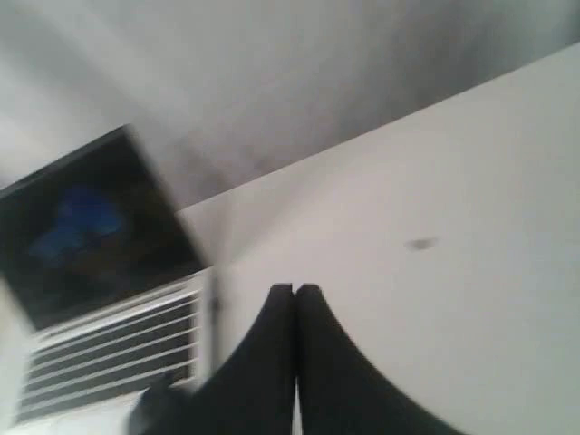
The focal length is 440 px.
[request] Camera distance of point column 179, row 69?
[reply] 0.561 metres
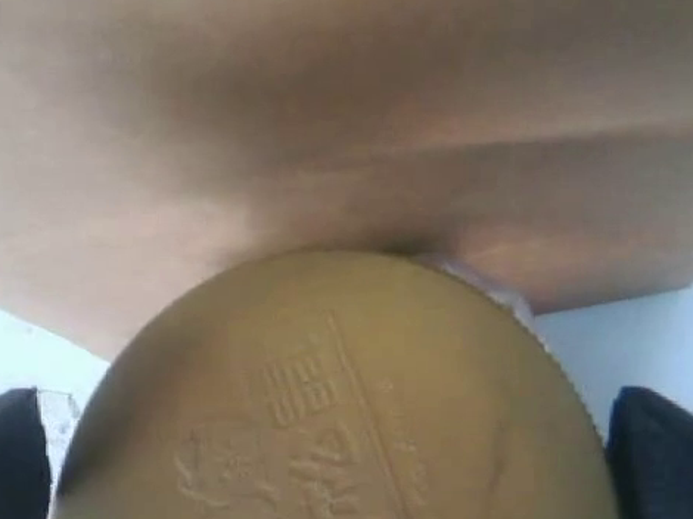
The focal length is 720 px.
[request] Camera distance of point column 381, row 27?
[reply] 0.100 metres
